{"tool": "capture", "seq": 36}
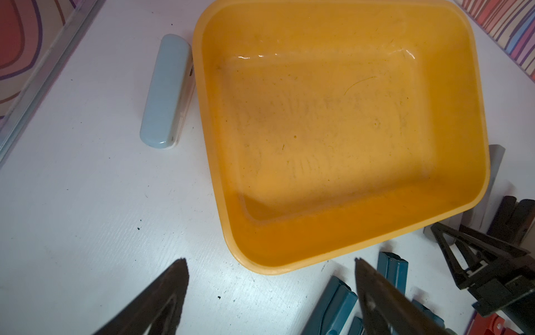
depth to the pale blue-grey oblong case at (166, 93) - 7 inches
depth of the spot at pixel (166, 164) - 9 inches
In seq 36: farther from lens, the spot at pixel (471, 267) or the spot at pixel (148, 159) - The spot at pixel (471, 267)
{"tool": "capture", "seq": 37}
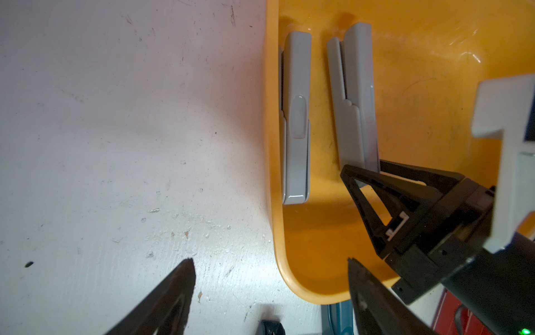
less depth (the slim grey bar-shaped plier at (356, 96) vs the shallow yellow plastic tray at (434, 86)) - The slim grey bar-shaped plier
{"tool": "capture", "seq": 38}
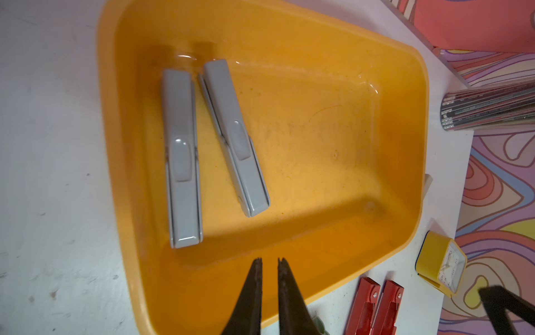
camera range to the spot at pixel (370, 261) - 9 inches
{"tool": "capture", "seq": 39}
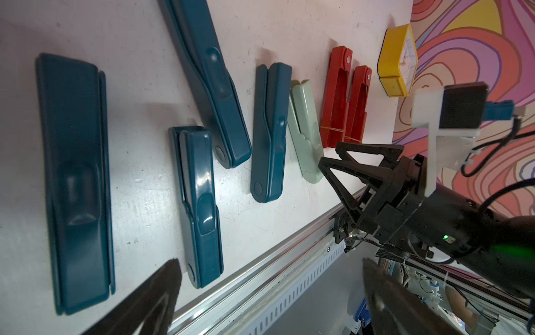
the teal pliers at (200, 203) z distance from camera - 6 inches
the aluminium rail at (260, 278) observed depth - 11 inches
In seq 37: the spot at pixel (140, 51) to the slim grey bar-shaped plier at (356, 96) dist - 8 inches
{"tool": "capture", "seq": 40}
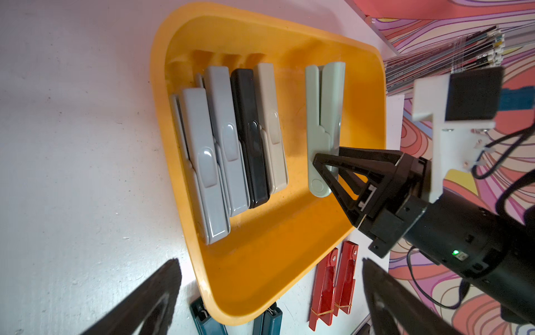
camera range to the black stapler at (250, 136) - 8 inches
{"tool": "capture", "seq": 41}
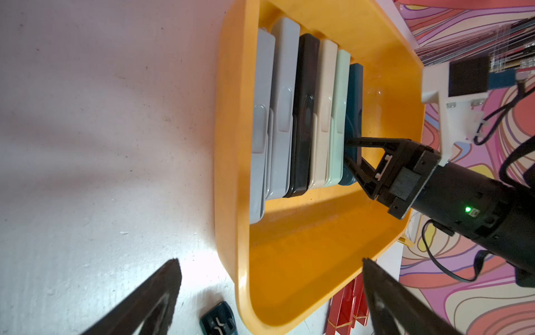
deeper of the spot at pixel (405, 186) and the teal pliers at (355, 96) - The teal pliers at (355, 96)
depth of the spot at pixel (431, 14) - 16 inches
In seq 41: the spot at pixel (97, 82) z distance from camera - 4 inches
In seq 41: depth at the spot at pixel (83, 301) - 5 inches
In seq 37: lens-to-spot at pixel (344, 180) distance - 8 inches
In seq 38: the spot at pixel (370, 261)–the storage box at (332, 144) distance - 6 inches
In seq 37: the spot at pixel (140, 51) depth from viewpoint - 6 inches
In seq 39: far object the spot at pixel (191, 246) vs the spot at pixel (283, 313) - The spot at pixel (283, 313)
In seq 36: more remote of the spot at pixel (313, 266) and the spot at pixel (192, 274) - The spot at pixel (313, 266)
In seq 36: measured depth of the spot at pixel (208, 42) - 7 inches
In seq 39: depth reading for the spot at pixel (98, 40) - 5 inches
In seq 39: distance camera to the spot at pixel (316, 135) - 10 inches
